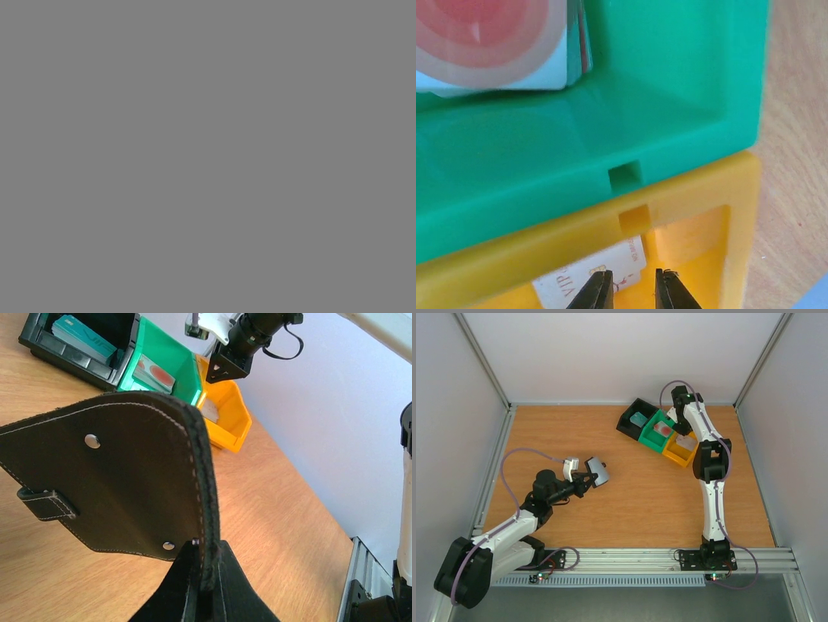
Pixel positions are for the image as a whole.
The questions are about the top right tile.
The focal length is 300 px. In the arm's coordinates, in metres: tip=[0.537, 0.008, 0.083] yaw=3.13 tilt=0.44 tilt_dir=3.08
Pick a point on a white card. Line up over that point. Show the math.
White card: at (574, 285)
Going straight down, the gripper lands at: (577, 194)
Gap right in the image ≈ -0.010 m
Gap up in the image ≈ -0.047 m
Image right, in the arm's axes = (cos(yaw), sin(yaw)) = (cos(3.13), sin(3.13)) = (-1.000, 0.012)
Image up, in the arm's axes = (-sin(yaw), cos(yaw)) = (-0.012, -1.000)
Move = gap right × image right + gap up × image up = -0.010 × (-1.000, 0.012) + (-0.047) × (-0.012, -1.000) = (0.011, 0.047) m
New position = tip + move = (0.537, 0.008) + (0.011, 0.047) = (0.548, 0.055) m
Length of the move = √(0.011² + 0.047²) = 0.048 m
Lined up before the move (within 0.02 m)? 0.048 ≥ 0.02, so no
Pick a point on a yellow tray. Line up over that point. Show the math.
Yellow tray: at (505, 262)
Going straight down, the gripper lands at: (577, 194)
Gap right in the image ≈ -0.033 m
Gap up in the image ≈ 0.033 m (measured parallel to the ground, though from here the point appears below the landing spot)
Image right, in the arm's axes = (cos(yaw), sin(yaw)) = (cos(3.13), sin(3.13)) = (-1.000, 0.012)
Image up, in the arm's axes = (-sin(yaw), cos(yaw)) = (-0.012, -1.000)
Move = gap right × image right + gap up × image up = -0.033 × (-1.000, 0.012) + 0.033 × (-0.012, -1.000) = (0.033, -0.033) m
New position = tip + move = (0.537, 0.008) + (0.033, -0.033) = (0.570, -0.025) m
Length of the move = √(0.033² + (-0.033)²) = 0.047 m
Lined up before the move (within 0.02 m)? 0.047 ≥ 0.02, so no
